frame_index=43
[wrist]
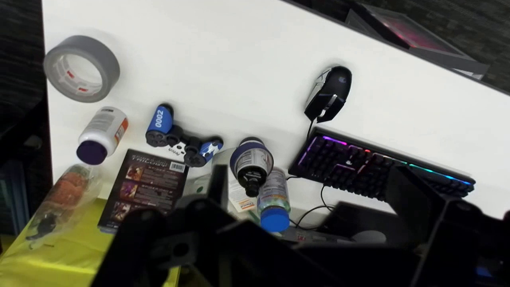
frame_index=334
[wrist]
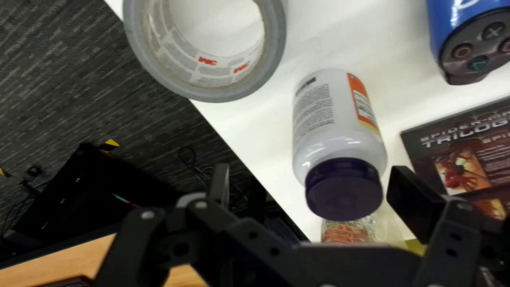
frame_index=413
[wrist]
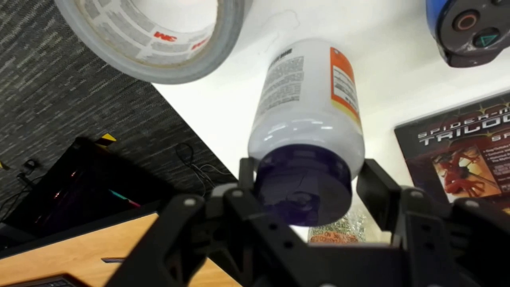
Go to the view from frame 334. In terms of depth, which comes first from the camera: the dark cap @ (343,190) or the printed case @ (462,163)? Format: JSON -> {"result": "dark cap"}
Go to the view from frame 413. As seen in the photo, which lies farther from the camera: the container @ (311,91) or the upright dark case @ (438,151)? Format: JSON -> {"result": "upright dark case"}
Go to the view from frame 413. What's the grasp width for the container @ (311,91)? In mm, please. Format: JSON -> {"result_mm": 58}
